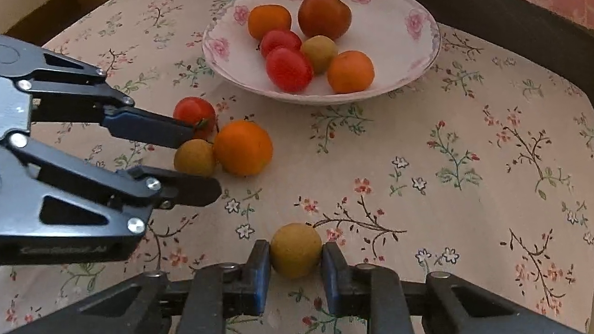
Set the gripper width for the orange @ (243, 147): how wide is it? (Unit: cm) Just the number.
3.4
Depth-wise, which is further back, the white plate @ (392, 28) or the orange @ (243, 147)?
white plate
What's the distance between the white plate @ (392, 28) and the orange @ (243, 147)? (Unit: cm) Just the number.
17.5
